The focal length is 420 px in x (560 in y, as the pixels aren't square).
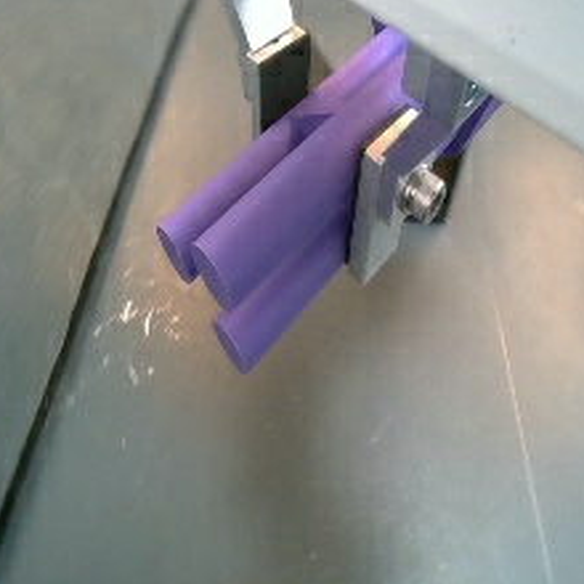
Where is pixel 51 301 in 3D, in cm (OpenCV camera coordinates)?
(-13.4, 0.4, 23.1)

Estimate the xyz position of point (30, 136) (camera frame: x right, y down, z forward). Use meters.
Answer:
(-0.159, -0.071, 0.251)

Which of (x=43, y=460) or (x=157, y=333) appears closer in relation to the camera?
(x=43, y=460)

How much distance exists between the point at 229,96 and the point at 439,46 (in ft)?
1.000

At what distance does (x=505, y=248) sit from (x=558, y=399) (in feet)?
0.270

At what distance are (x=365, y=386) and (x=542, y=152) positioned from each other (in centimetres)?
21.4

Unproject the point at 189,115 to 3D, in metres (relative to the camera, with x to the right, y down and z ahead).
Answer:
(-0.083, -0.108, 0.339)

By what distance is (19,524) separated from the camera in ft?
0.640

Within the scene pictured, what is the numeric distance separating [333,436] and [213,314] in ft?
0.293

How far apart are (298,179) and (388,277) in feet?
0.535

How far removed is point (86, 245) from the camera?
0.256 metres

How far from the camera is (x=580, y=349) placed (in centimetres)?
23.7

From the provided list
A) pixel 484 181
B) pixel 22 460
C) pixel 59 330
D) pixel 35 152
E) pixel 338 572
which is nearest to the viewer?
pixel 338 572

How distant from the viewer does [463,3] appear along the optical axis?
0.065 meters

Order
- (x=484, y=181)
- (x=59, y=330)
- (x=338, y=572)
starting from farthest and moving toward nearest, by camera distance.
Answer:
(x=484, y=181) → (x=59, y=330) → (x=338, y=572)

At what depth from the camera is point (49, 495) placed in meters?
0.201

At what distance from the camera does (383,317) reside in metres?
0.248

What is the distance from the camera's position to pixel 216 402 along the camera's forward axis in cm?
22.3

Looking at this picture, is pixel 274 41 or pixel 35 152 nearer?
pixel 274 41

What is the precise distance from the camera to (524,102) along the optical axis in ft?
0.208

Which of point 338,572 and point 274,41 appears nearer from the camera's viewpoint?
point 274,41

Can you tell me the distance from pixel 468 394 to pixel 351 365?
64 millimetres

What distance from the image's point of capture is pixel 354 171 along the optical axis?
0.118m
